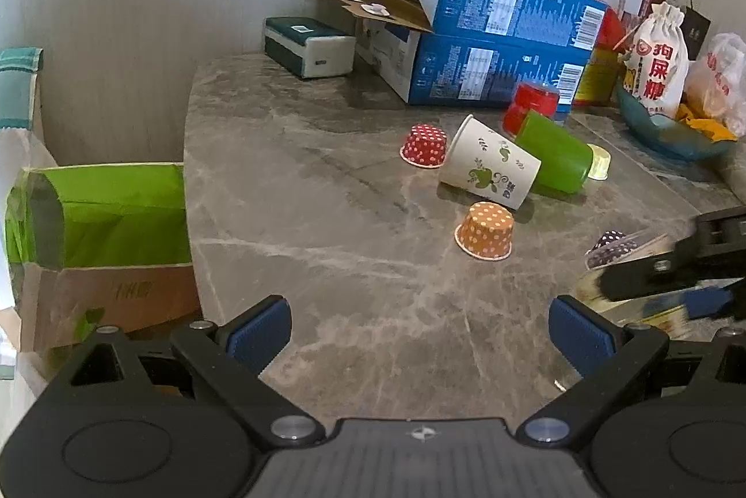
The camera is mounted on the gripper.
> Would a robot be mistaken if it reported that the green cup at [564, 158] appears left of the red cup at [423, 148] in the camera image?
A. no
B. yes
B. yes
> If the green cup at [564, 158] should be pushed toward the red cup at [423, 148], do the fingers go on its right or left side in the camera image?
A. right
B. left
A. right
